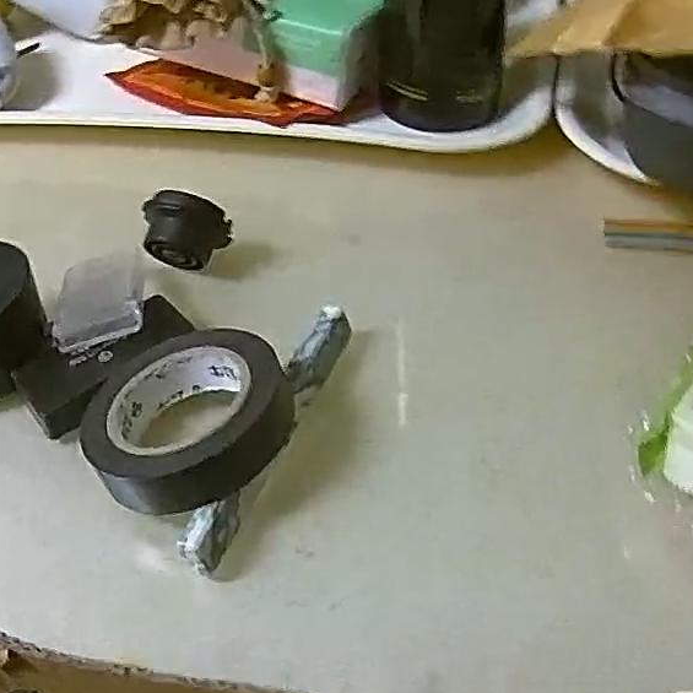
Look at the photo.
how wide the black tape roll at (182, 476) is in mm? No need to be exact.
68mm.
